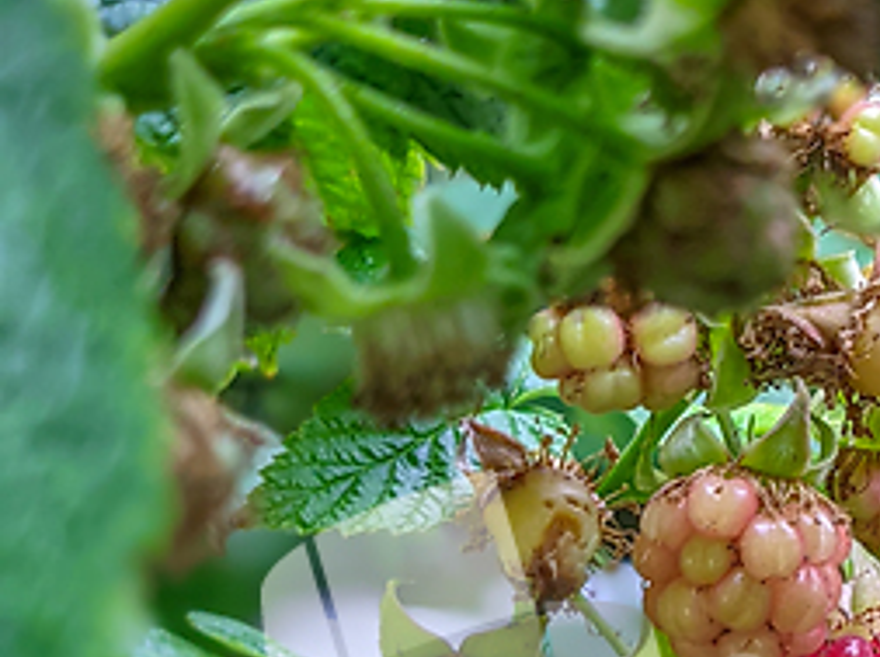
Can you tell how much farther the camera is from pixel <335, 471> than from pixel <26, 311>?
74 mm
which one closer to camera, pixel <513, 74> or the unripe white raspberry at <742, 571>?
pixel <513, 74>
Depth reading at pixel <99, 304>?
130 mm
